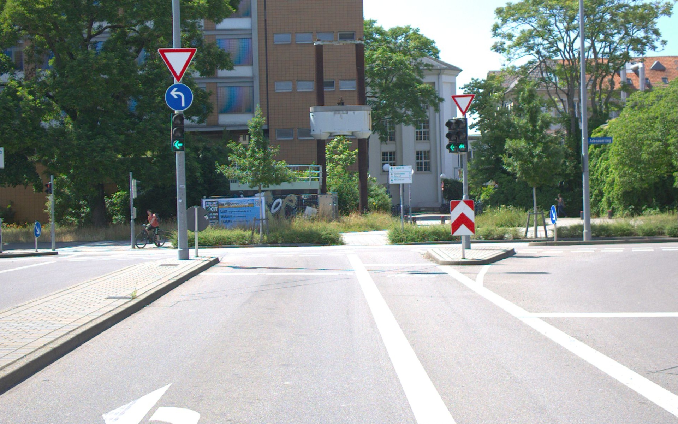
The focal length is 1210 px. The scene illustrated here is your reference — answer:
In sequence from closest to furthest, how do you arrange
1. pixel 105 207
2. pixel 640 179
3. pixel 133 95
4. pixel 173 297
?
pixel 173 297 → pixel 640 179 → pixel 105 207 → pixel 133 95

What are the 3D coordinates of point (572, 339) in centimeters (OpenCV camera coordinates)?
(254, 141, 1304)

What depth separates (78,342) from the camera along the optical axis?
11.5m

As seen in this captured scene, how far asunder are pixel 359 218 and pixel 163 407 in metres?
58.0

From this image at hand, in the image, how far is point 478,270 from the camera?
966 inches

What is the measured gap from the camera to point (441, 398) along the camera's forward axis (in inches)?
362

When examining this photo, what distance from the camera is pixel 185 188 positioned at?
235ft

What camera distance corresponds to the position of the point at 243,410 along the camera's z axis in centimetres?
868

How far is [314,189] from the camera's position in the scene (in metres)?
64.4

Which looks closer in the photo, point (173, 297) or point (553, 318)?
point (553, 318)

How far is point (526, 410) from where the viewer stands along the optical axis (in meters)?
8.69

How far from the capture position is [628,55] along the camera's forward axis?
3070 inches

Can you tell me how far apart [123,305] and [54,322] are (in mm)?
2043

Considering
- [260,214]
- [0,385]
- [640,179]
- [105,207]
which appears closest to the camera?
[0,385]

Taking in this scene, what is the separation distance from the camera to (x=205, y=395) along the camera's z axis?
9110 millimetres

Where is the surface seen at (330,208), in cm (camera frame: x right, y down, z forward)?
(-34, 6, 6485)

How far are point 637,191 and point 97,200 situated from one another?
33.1 m

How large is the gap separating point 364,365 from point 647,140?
48866 mm

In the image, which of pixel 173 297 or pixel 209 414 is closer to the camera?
pixel 209 414

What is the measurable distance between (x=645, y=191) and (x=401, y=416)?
6137cm

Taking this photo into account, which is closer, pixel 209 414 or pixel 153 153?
pixel 209 414

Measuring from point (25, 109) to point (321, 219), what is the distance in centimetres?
1625

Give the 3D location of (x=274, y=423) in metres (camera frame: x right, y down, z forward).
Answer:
(-0.42, 1.45, 8.18)
